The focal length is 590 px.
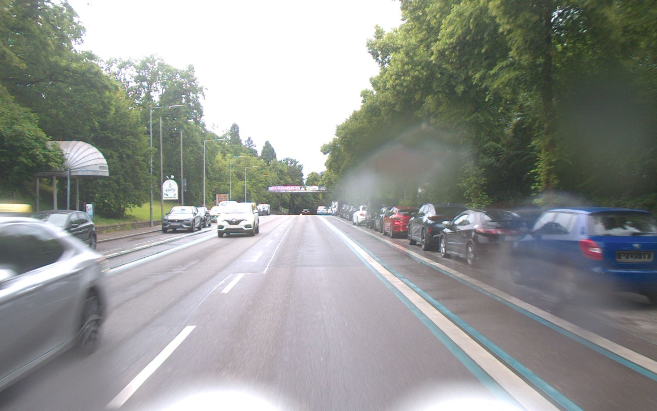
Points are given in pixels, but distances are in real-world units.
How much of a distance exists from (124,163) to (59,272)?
113ft

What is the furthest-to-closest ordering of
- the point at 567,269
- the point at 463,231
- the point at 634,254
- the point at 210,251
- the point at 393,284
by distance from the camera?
1. the point at 210,251
2. the point at 463,231
3. the point at 393,284
4. the point at 567,269
5. the point at 634,254

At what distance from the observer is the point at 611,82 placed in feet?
66.9

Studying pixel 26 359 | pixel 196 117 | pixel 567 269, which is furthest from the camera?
pixel 196 117

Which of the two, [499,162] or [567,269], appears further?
[499,162]

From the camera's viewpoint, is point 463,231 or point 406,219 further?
point 406,219

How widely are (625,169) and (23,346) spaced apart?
74.5ft

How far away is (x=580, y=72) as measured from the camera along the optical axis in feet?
66.6

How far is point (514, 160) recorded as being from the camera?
38.2m

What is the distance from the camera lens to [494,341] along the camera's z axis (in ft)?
22.0

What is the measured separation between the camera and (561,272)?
985cm

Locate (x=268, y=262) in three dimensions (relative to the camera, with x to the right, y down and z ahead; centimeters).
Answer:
(-161, 148, 1599)

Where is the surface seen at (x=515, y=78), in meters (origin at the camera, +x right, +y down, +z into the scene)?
(5.84, -3.77, 18.31)

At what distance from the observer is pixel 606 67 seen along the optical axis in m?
18.3

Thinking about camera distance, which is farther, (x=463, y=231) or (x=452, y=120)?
(x=452, y=120)

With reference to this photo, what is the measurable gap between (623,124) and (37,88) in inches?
1331

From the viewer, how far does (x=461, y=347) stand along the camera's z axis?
656cm

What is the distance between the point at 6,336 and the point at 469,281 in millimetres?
9205

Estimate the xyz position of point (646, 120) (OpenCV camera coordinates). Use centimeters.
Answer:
(1005, -254, 1844)

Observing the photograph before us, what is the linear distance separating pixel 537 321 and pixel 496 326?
2.22 ft

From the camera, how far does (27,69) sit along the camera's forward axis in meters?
29.2

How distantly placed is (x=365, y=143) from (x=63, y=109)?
2276 cm

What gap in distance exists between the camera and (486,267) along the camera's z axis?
14525 mm
